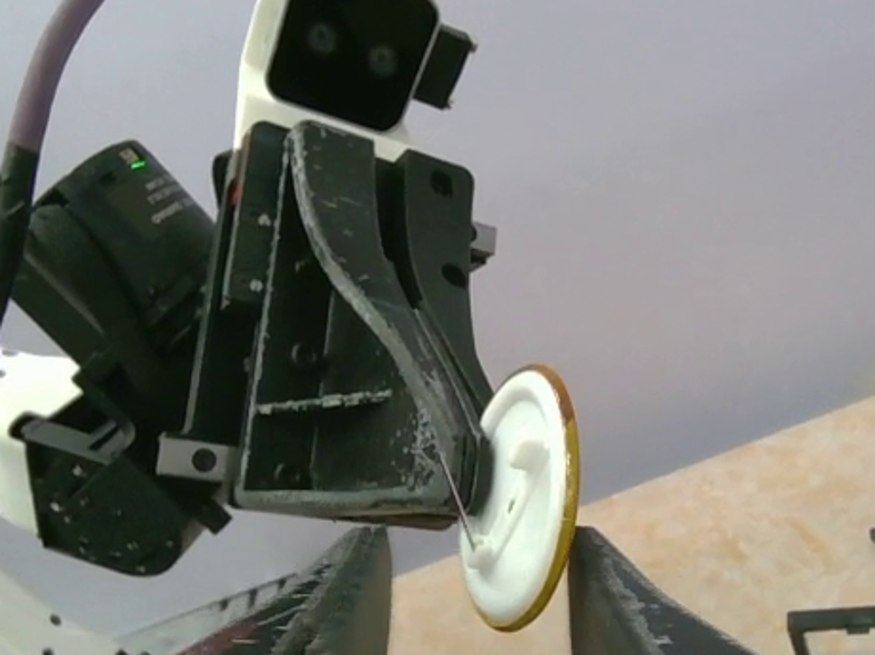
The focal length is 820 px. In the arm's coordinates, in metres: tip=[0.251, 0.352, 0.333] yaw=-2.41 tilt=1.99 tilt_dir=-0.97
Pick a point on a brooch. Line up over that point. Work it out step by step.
Brooch: pixel (522, 500)
Spot straight below the gripper: (474, 547)
Offset right in the picture ≈ 0.013 m
Offset up in the picture ≈ -0.014 m (measured in the arm's xy plane; from this camera angle, the point appears above the landing spot)
Picture right, in the arm's axes = (cos(yaw), sin(yaw)) = (cos(-2.41), sin(-2.41)) = (-0.744, -0.668)
Picture up, in the arm's axes = (-sin(yaw), cos(yaw)) = (0.668, -0.744)
Move = offset right × picture right + offset up × picture up = 0.013 × (-0.744, -0.668) + (-0.014) × (0.668, -0.744) = (-0.019, 0.002) m
New position = tip + move = (0.251, 0.352) + (-0.019, 0.002) = (0.232, 0.354) m
Length of the move = √((-0.019)² + 0.002²) = 0.019 m
Lined up to begin with (within 0.02 m)? 0.019 < 0.02, so yes
